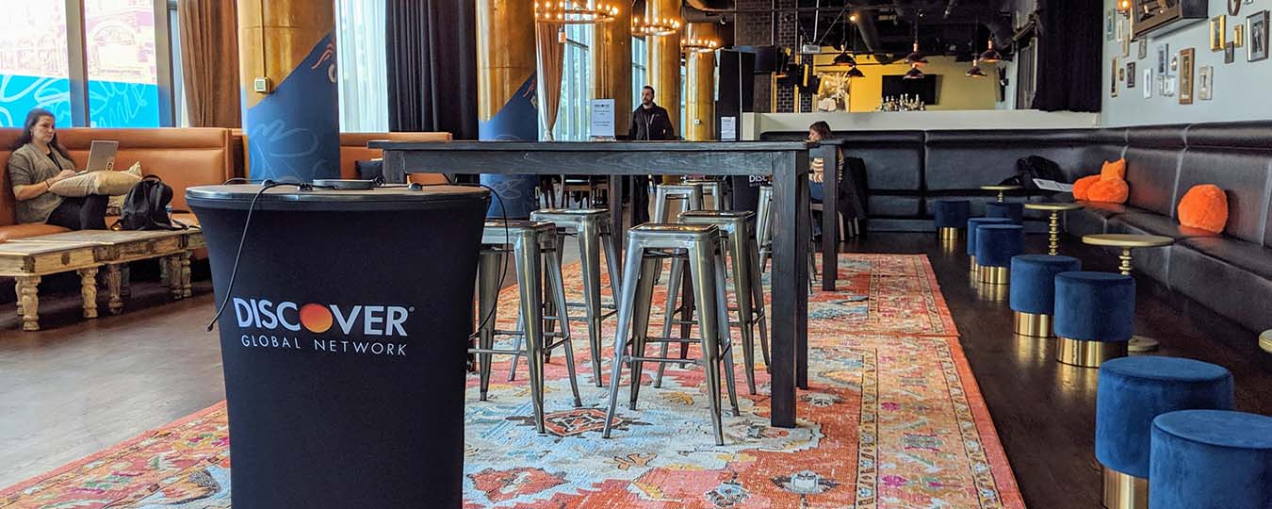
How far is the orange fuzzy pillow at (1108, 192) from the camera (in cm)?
803.9
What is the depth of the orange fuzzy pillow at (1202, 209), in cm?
575.4
